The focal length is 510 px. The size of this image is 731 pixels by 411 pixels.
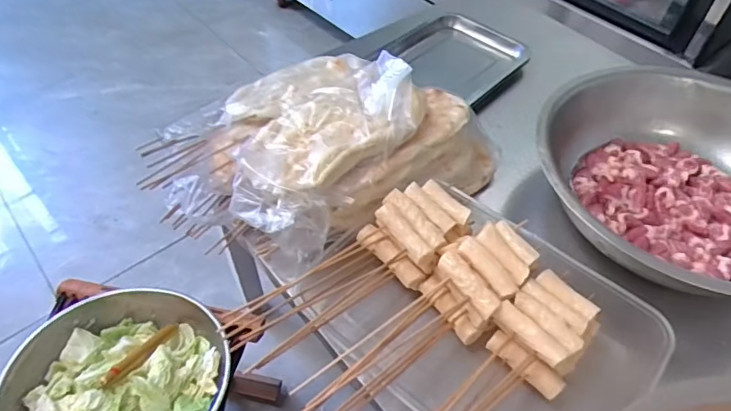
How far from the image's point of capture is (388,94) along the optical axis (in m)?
0.57

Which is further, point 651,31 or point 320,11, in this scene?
point 320,11

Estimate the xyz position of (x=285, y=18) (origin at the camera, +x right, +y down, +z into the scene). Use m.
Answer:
(-0.288, -0.675, 1.837)

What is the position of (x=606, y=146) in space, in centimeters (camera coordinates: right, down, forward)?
(33.0, -8.1, 70.1)

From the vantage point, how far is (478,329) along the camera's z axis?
498mm

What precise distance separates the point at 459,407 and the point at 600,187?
36.5cm

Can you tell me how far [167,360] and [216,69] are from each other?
116.6 cm

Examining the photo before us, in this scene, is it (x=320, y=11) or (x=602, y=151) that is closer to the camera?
(x=602, y=151)

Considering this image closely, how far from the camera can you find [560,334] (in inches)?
18.20

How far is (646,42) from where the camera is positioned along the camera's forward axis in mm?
938

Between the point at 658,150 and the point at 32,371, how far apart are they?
0.94 metres

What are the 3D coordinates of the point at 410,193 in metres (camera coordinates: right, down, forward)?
(0.048, -0.013, 0.540)

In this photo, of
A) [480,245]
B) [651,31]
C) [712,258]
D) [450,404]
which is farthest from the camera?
[651,31]

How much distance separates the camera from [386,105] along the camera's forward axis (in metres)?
0.57

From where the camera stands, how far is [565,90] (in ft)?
2.14

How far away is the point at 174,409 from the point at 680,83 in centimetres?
80.0

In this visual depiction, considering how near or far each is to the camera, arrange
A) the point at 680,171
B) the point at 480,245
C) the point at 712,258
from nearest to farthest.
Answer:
the point at 480,245 → the point at 712,258 → the point at 680,171

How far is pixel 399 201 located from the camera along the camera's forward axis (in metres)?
0.53

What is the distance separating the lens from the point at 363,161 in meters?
0.55

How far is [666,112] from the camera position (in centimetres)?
69.9

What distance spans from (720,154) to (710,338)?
10.74 inches

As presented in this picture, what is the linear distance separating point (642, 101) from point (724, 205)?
0.564ft

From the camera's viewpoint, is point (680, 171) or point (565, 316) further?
point (680, 171)
